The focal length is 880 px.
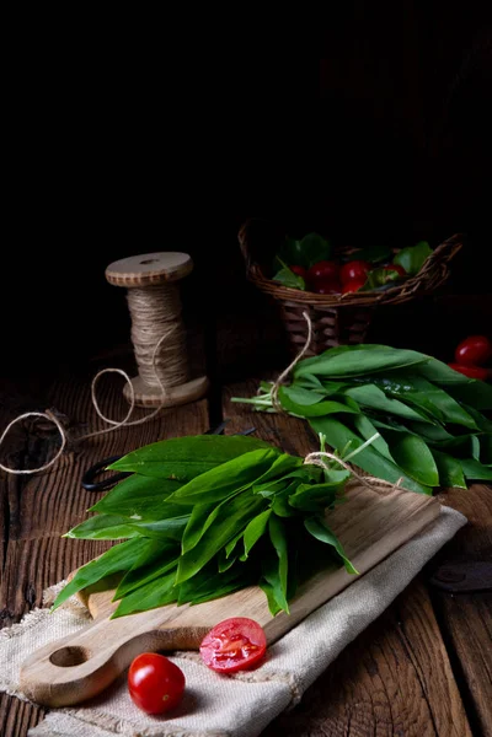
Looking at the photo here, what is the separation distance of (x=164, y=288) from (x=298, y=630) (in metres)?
1.20

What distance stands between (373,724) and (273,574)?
0.90ft

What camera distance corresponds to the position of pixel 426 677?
3.96 feet

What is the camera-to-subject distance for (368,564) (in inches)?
55.2

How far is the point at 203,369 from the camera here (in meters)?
2.56

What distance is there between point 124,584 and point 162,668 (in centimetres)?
26

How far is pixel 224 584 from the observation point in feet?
4.41

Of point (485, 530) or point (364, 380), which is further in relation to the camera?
point (364, 380)

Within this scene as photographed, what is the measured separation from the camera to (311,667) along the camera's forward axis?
118 centimetres

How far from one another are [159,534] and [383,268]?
4.02ft

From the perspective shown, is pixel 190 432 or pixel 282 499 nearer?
pixel 282 499

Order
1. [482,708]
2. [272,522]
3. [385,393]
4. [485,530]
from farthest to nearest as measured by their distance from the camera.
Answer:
[385,393], [485,530], [272,522], [482,708]

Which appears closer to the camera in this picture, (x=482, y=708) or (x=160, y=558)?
(x=482, y=708)

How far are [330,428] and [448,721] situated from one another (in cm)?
88

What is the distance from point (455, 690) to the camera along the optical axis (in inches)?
46.2

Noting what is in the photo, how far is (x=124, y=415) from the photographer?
2.30 meters

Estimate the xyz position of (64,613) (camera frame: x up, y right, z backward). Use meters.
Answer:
(-0.38, -0.28, -1.37)

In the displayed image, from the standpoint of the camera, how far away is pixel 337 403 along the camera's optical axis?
1927mm

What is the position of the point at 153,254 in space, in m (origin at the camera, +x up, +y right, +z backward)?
(0.31, -0.25, -2.37)

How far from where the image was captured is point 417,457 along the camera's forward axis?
181 centimetres

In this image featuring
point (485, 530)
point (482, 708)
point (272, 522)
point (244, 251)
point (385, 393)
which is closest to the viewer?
point (482, 708)

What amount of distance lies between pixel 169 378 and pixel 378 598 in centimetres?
115

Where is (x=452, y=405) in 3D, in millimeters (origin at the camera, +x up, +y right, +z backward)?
(-82, 452, -1930)
